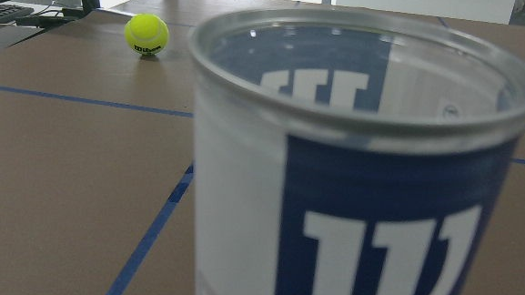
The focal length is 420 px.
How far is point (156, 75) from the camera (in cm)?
62.9
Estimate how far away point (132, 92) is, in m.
0.568
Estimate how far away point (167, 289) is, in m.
0.290
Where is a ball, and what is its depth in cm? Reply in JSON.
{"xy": [146, 32], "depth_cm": 67.2}
